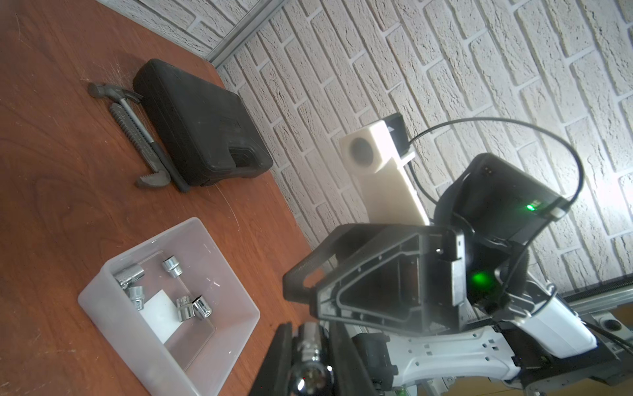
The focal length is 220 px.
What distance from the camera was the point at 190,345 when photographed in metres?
0.266

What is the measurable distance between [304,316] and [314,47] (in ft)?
2.120

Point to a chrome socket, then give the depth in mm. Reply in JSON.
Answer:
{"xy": [310, 352], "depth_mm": 72}

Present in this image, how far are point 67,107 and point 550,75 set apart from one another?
859mm

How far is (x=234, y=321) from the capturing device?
0.287 metres

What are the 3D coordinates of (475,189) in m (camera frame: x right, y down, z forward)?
(0.143, -0.011, 0.193)

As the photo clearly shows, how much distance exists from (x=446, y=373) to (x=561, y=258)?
0.462 m

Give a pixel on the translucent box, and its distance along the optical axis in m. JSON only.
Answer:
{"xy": [136, 343], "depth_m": 0.190}

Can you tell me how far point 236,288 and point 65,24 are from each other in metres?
0.424

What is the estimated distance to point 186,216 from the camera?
1.129ft

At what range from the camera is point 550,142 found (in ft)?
1.670

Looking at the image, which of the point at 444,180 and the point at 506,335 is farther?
the point at 444,180

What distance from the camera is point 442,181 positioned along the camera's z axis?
1.925 ft

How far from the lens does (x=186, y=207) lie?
0.351m

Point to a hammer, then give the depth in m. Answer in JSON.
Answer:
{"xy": [144, 132], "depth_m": 0.329}

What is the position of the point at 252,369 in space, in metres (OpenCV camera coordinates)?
(-0.087, 0.227, 0.324)

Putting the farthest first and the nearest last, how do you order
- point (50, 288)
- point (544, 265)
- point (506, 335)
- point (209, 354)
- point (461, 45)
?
point (544, 265) > point (461, 45) > point (506, 335) > point (209, 354) > point (50, 288)

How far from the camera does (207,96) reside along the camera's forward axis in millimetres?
417

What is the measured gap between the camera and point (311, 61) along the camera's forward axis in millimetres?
618

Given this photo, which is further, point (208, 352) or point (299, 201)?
point (299, 201)

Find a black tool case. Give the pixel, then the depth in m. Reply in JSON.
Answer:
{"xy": [198, 126], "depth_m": 0.356}
